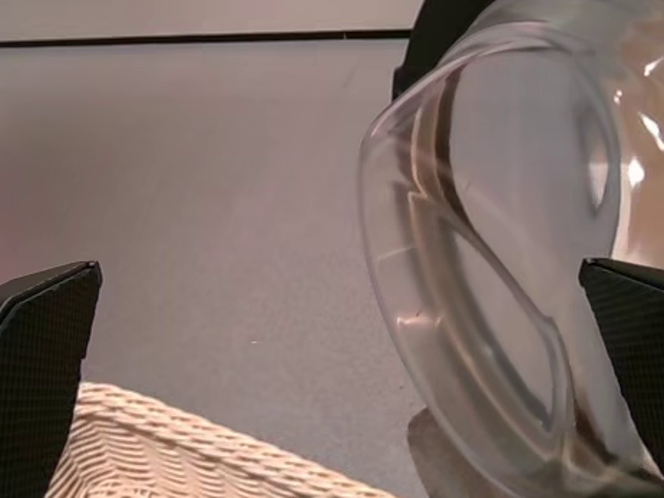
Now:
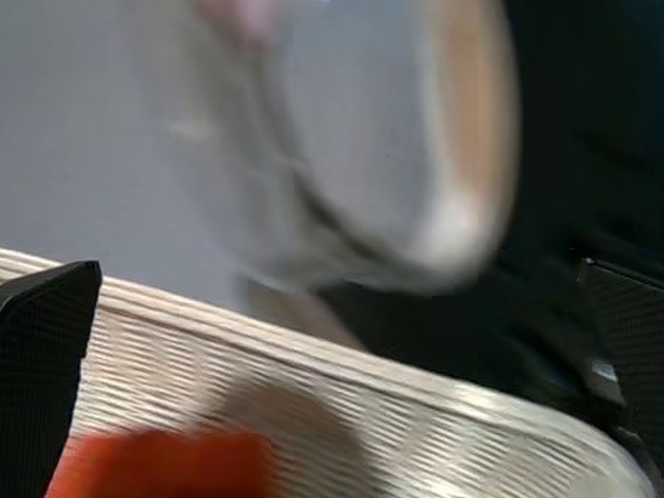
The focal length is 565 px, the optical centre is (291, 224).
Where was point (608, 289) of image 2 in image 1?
on the gripper
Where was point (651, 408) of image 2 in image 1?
on the gripper
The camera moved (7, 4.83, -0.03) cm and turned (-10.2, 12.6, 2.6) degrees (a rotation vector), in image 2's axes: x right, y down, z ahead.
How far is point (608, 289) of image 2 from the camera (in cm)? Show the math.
Match in image 1: it moves with the camera, so can't triangulate
Depth by eye ≈ 9.7 cm
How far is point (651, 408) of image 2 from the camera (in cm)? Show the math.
Match in image 1: it moves with the camera, so can't triangulate
Depth by eye ≈ 8.6 cm
